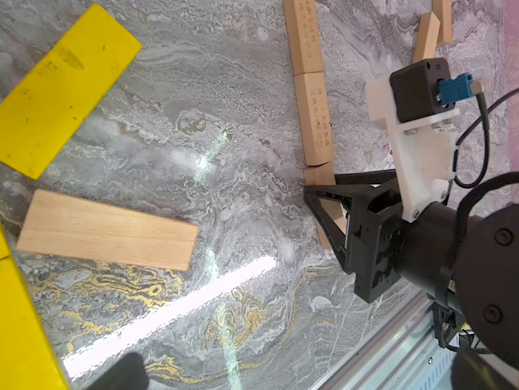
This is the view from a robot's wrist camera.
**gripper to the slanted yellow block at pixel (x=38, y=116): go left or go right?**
To bring the tool in line with the slanted yellow block at pixel (x=38, y=116), nudge it left.

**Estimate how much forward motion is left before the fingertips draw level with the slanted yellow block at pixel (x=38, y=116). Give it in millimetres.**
The gripper's remaining advance to be level with the slanted yellow block at pixel (x=38, y=116) is 92 mm.

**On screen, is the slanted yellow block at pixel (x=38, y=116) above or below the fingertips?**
In the 2D image, the slanted yellow block at pixel (x=38, y=116) is above the fingertips.

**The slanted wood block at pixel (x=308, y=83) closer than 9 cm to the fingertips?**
nope

